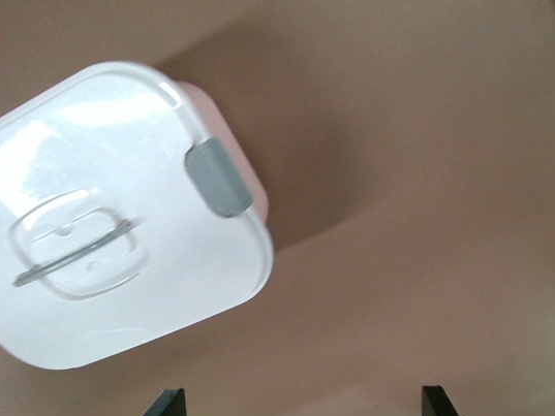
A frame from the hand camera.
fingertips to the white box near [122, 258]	293 millimeters
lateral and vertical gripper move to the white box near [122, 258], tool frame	left by 187 millimeters and up by 25 millimeters
